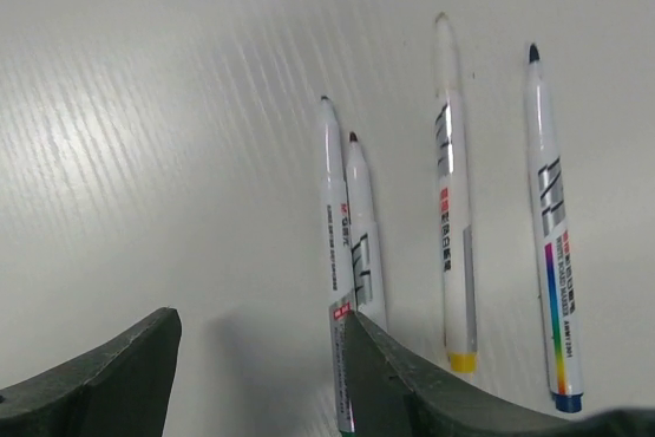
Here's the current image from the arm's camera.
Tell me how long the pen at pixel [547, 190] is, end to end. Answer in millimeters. about 135 millimeters
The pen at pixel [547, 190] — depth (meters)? about 0.164 meters
